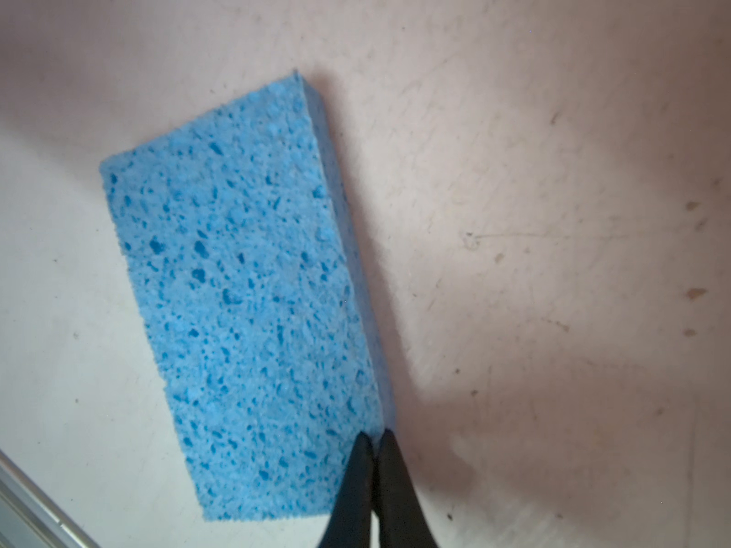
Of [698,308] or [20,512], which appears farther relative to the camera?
[20,512]

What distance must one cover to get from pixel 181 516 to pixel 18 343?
10.8 cm

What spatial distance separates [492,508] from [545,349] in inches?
2.01

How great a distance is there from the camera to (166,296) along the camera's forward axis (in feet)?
0.329

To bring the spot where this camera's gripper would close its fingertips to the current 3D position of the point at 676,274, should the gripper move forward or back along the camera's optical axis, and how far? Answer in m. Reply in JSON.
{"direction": "back", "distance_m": 0.019}

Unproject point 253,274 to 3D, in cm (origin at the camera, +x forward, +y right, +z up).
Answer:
(9.2, -3.3, 0.0)

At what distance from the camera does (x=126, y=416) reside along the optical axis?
0.134m

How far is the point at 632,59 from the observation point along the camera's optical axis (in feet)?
0.238

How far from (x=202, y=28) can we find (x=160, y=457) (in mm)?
154

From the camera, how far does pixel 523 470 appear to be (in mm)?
92

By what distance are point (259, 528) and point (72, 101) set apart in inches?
6.73

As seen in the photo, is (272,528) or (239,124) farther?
(272,528)

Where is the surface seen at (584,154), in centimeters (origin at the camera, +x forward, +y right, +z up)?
(7.8, 5.6, 2.9)

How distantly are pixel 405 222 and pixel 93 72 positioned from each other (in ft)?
0.416

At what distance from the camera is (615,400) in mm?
83

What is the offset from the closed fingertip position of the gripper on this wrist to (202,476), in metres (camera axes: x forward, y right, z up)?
(0.012, -0.056, -0.015)

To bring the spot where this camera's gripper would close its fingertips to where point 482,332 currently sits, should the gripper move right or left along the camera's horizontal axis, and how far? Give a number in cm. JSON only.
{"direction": "right", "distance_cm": 3.4}

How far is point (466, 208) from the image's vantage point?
87 mm

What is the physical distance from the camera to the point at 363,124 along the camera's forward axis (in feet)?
0.298

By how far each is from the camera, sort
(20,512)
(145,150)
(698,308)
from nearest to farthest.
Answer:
(698,308) → (145,150) → (20,512)

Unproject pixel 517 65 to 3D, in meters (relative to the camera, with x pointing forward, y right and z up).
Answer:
(0.079, 0.040, 0.051)

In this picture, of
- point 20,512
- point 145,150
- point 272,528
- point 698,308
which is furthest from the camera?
point 20,512

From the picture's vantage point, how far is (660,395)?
80 mm

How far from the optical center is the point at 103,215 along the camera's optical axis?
0.122m

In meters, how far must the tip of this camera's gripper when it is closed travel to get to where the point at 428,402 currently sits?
0.023
